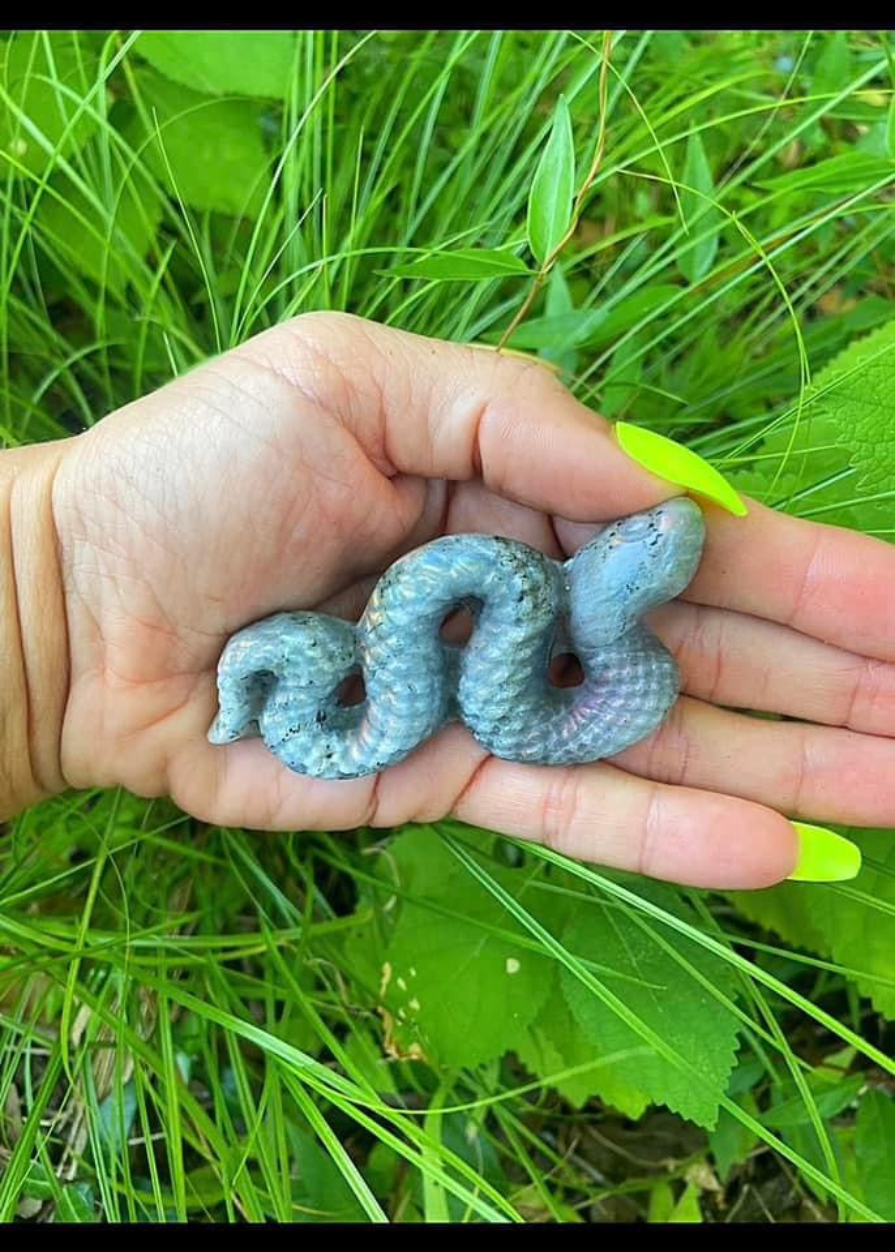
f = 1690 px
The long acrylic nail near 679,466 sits 25.5 centimeters from the camera.
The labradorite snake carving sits 27.3 centimeters from the camera.
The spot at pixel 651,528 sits 26.1 centimeters from the camera.
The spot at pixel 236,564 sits 27.5 centimeters from the camera.
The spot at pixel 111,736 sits 29.4 centimeters from the camera.
